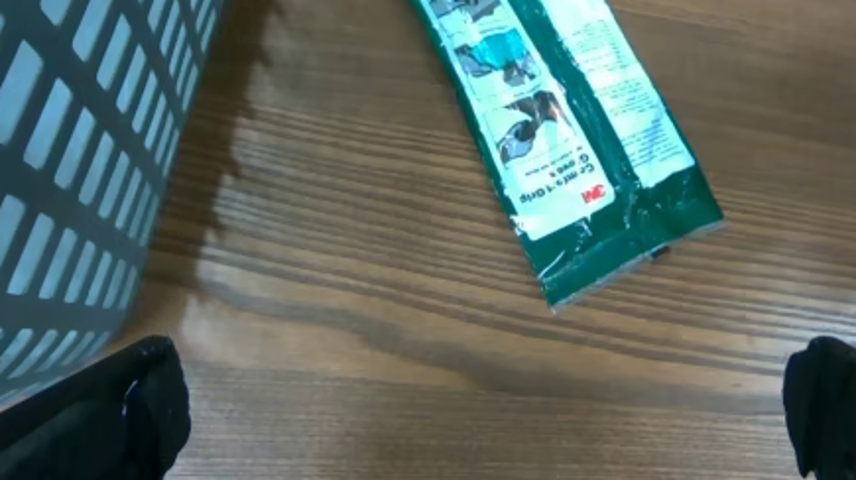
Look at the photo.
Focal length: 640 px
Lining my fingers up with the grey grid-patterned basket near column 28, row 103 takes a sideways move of 14 cm left.
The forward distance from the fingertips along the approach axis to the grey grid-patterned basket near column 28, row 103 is 10 cm.
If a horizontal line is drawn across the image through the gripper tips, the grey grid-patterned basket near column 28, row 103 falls above it.
